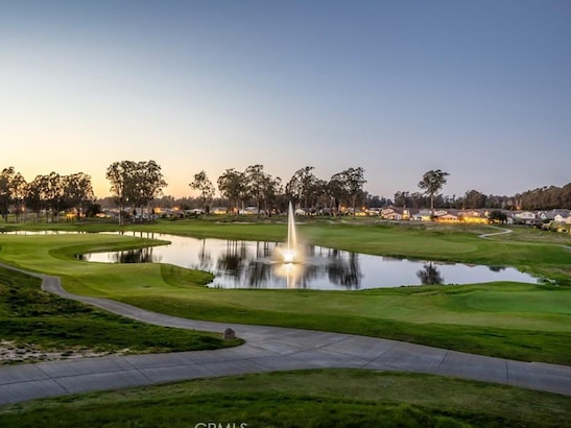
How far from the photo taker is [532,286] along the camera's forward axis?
1354 inches

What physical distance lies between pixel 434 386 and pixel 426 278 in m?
37.3

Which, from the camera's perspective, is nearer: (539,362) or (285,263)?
(539,362)

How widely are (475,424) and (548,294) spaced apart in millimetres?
24241

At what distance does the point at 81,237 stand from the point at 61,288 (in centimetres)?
4955

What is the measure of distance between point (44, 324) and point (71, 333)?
170 centimetres

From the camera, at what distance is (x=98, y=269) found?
3871 cm

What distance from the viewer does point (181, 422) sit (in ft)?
24.0

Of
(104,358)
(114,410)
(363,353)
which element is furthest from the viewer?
(363,353)

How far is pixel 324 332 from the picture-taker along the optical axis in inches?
667

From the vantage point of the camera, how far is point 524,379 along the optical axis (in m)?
11.8

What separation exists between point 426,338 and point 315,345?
4031mm

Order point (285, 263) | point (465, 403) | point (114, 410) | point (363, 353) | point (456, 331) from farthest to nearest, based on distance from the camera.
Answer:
point (285, 263) > point (456, 331) > point (363, 353) > point (465, 403) > point (114, 410)

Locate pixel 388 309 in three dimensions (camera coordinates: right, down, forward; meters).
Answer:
(5.64, 5.23, 24.19)

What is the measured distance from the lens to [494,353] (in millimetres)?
14143

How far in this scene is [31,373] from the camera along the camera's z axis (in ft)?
32.7

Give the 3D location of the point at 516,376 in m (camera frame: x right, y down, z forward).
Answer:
(6.22, 4.39, 12.02)

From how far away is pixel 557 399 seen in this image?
10.1m

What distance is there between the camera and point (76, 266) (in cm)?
4084

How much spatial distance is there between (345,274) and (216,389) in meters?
38.7

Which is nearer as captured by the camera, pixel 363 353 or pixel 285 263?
pixel 363 353

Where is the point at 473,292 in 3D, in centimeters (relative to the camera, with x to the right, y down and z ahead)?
(1275, 537, 3020)

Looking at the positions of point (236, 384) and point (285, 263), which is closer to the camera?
point (236, 384)
